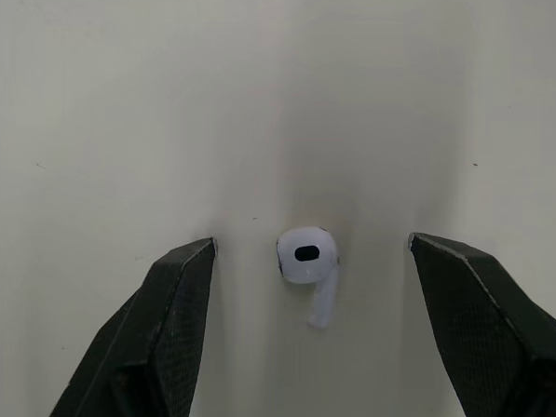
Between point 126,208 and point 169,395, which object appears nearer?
point 169,395

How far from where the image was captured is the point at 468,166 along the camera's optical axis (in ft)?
0.330

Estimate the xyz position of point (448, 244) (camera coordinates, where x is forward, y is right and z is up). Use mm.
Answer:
(86, 41, -9)

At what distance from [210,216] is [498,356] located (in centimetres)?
7.2

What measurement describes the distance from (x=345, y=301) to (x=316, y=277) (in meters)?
0.014

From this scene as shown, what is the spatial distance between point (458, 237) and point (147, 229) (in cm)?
8.8

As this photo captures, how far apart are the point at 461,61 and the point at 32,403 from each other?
0.156 metres

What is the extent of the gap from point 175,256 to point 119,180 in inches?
1.16

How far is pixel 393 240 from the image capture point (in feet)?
0.338

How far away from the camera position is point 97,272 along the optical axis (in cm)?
10.3

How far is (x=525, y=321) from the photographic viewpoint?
0.060 m

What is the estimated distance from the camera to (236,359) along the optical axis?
0.108 metres

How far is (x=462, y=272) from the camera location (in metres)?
0.074

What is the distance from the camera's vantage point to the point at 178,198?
9.9 cm

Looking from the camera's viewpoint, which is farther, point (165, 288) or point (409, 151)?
point (409, 151)

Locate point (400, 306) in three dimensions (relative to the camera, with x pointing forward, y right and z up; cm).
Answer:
(10.6, 3.6, -2.9)

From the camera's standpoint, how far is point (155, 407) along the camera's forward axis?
62 millimetres

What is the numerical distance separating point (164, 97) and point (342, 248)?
0.202ft

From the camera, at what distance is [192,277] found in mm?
83

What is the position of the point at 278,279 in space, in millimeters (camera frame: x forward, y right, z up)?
(104, 0, -20)

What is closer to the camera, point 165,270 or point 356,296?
point 165,270
